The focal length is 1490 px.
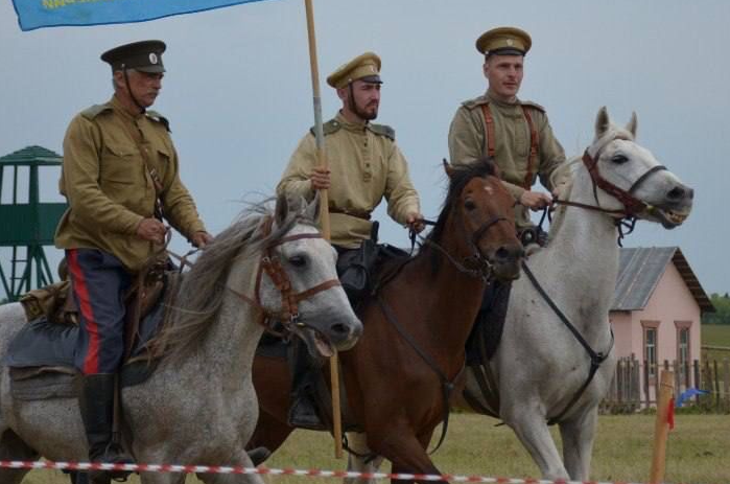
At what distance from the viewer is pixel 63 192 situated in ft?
29.2

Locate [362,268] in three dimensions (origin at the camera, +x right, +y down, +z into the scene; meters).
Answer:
(-0.01, 0.17, 9.67)

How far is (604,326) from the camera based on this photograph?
32.5 ft

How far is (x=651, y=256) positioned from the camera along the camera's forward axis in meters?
43.6

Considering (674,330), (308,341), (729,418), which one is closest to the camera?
(308,341)

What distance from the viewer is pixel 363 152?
1027 centimetres

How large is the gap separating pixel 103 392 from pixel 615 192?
3.61 m

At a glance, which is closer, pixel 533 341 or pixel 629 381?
pixel 533 341

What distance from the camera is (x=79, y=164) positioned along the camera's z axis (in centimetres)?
873

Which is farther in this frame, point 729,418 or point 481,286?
point 729,418

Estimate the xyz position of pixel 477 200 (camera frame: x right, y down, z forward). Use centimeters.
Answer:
(69, -26, 911)

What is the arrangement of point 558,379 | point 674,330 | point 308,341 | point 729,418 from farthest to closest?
1. point 674,330
2. point 729,418
3. point 558,379
4. point 308,341

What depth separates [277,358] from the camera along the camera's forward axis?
9.74 meters

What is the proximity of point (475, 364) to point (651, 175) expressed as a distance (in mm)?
1744

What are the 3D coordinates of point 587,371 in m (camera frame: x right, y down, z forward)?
(1.47, 0.85, 9.81)

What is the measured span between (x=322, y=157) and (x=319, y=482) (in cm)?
739

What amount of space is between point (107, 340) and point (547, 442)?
2985 millimetres

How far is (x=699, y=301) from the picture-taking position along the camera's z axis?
46.6 metres

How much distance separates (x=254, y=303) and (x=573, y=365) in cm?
254

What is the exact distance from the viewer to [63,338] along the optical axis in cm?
881

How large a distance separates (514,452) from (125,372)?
1220 cm

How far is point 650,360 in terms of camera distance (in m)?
42.9

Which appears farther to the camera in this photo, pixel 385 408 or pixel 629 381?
pixel 629 381
